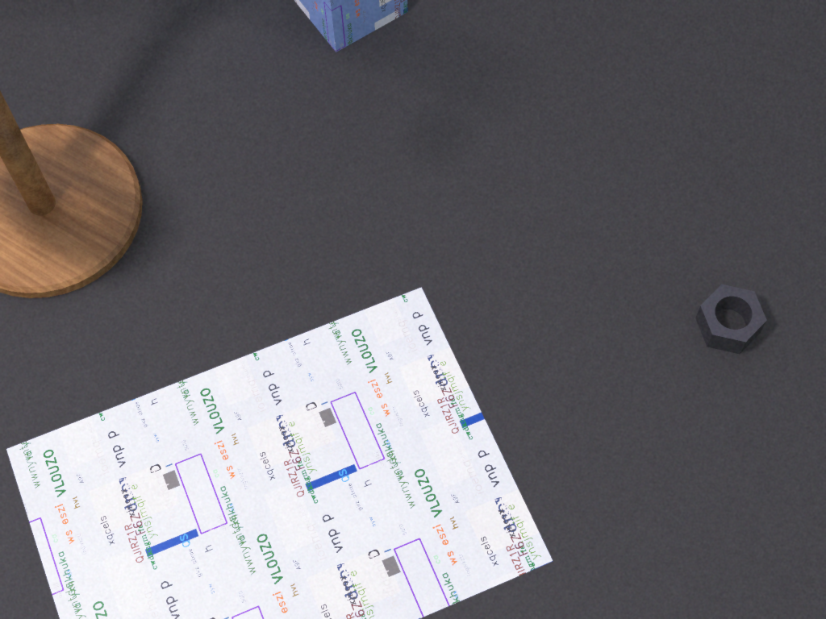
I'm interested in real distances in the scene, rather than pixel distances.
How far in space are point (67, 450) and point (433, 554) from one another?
0.250 metres

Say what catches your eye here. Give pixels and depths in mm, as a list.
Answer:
- nut (737, 304): 926 mm

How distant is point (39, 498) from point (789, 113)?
23.37 inches

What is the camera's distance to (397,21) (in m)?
1.045

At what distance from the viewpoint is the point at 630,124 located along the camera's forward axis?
1.001 metres

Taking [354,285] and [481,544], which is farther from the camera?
[354,285]

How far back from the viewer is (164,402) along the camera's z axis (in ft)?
2.997

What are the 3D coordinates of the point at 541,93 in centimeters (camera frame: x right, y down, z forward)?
(9.5, -16.0, 101.4)

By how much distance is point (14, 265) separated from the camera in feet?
3.098

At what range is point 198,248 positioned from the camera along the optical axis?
0.963 m

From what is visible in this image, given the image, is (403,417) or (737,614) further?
(403,417)

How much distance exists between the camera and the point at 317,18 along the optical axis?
3.372 feet

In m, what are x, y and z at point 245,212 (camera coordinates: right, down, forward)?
(-0.119, -0.069, 0.975)

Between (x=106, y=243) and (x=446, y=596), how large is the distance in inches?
13.34

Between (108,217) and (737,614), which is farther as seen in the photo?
(108,217)

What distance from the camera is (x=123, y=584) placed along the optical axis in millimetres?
861

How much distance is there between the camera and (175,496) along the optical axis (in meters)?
0.886

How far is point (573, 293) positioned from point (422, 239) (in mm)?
113
